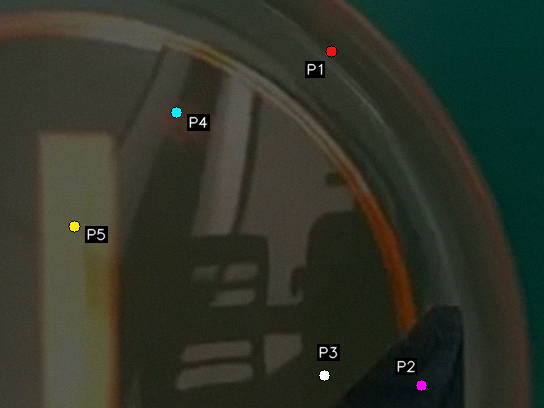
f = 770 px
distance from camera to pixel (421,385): 0.075 meters
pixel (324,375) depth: 0.145 meters
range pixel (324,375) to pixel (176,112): 0.056 meters
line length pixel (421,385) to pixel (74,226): 0.092 meters
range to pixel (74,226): 0.151 meters
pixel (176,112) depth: 0.148 meters
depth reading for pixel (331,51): 0.141 meters
